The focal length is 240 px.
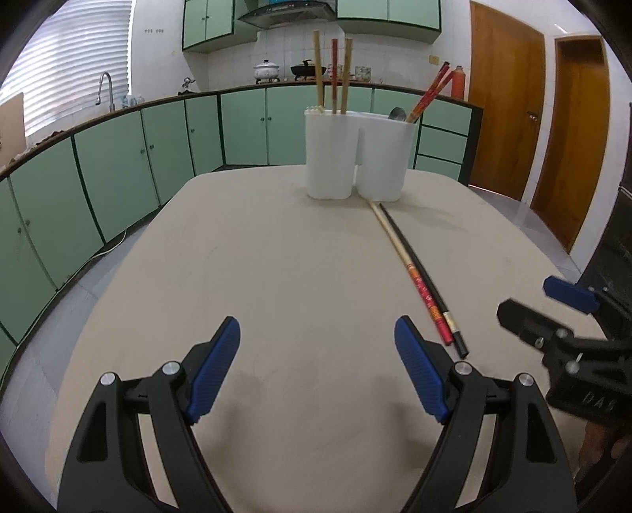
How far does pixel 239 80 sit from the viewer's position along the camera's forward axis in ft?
6.568

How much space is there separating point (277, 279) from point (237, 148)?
2160 millimetres

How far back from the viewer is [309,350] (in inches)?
6.13

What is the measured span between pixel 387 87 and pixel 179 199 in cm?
167.7

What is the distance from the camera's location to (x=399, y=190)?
339mm

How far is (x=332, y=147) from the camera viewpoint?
290 mm

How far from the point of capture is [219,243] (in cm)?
25.3

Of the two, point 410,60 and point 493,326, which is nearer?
point 493,326

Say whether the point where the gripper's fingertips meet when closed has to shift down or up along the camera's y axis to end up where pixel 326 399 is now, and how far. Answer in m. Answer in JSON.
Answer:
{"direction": "down", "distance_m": 0.049}

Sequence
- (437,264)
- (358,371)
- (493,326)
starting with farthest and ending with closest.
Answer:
(437,264) → (493,326) → (358,371)

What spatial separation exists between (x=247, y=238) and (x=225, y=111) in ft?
6.934

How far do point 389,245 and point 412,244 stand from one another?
0.030 m

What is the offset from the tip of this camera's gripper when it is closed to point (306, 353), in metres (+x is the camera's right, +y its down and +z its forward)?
(-0.007, 0.028, 0.022)

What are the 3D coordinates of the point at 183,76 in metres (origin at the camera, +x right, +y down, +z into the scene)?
(-1.371, -1.861, 1.654)

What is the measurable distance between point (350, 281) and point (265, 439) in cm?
14.5

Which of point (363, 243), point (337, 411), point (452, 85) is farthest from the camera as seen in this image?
point (452, 85)

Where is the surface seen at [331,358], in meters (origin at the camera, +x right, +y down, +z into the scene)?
(0.009, 0.066, 0.150)

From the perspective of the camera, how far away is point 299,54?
5.671 ft

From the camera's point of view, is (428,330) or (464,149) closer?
(428,330)

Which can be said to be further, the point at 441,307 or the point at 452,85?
the point at 452,85

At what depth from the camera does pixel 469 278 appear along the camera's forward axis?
0.696 ft

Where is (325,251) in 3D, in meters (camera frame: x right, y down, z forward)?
(0.007, -0.007, 0.244)

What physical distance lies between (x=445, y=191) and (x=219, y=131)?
2.131 metres

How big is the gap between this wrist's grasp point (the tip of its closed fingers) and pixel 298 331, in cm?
4.3

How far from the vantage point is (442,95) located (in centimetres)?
127.1

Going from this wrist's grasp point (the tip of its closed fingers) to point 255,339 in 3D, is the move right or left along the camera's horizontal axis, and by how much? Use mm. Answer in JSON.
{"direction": "left", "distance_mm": 44}

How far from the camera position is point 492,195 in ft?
6.299
